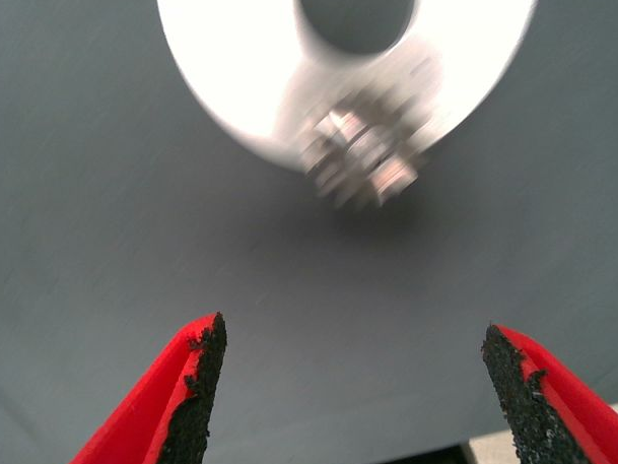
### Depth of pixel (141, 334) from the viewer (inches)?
Roughly 8.2in from the viewpoint.

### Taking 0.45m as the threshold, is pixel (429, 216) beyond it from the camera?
No

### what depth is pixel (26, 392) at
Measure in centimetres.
Somewhere near 22.0cm.

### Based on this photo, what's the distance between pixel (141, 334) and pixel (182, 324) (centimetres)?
Estimated: 2.3cm.

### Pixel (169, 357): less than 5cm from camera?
No

